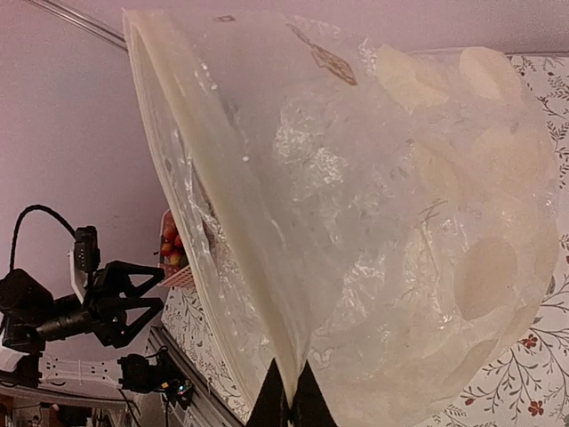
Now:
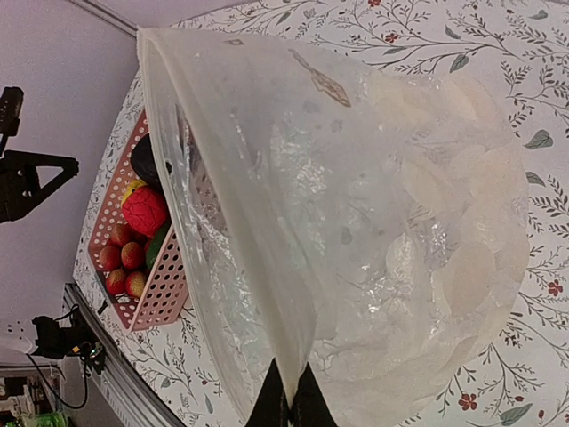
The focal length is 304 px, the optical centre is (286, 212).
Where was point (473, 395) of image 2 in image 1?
[540, 402]
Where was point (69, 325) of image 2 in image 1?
[155, 363]
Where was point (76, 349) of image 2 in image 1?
[165, 385]
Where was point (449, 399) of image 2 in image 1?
[520, 407]
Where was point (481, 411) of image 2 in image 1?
[547, 416]
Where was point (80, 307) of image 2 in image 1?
[168, 349]
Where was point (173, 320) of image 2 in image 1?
hidden
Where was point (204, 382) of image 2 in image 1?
hidden
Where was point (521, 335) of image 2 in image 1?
out of view
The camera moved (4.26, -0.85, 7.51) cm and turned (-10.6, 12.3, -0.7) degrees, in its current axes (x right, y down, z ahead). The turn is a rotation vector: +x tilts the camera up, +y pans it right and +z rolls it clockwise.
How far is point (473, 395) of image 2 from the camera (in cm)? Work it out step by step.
Match in image 1: (540, 402)
Lens distortion: too large to triangulate
Depth ≈ 20.1 cm
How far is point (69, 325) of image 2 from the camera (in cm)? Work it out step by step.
Match in image 1: (155, 363)
Lens distortion: too large to triangulate
Depth ≈ 61.2 cm
